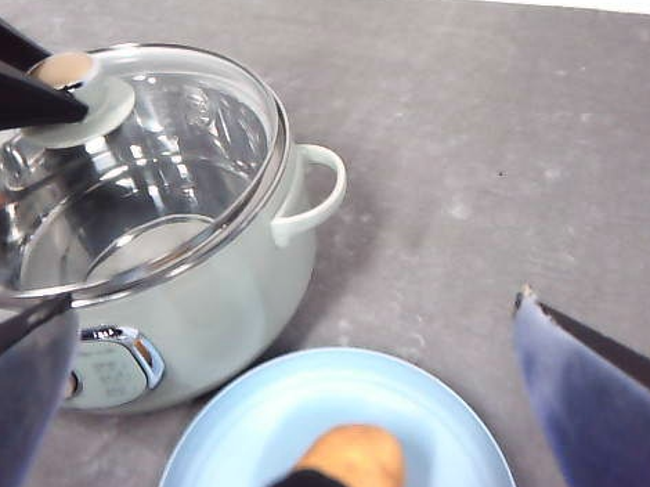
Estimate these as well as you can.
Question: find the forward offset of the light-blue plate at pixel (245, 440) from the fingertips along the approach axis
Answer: About 193 mm along the axis.

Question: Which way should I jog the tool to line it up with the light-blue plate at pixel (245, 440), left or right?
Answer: From what I can see, left.

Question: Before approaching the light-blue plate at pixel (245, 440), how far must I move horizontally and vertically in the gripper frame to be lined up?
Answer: It's 32 mm left and 216 mm down in the gripper's frame.

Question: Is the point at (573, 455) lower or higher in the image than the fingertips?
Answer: The point at (573, 455) is lower in the image.

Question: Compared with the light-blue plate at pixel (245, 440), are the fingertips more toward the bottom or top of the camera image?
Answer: The fingertips are closer to the top edge than the light-blue plate at pixel (245, 440).

